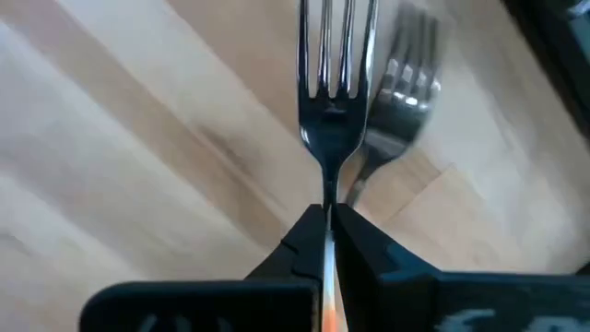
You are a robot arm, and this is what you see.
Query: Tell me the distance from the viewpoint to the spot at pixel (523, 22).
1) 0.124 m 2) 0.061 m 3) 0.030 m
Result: 1)
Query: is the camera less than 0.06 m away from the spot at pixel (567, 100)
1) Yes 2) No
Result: 2)
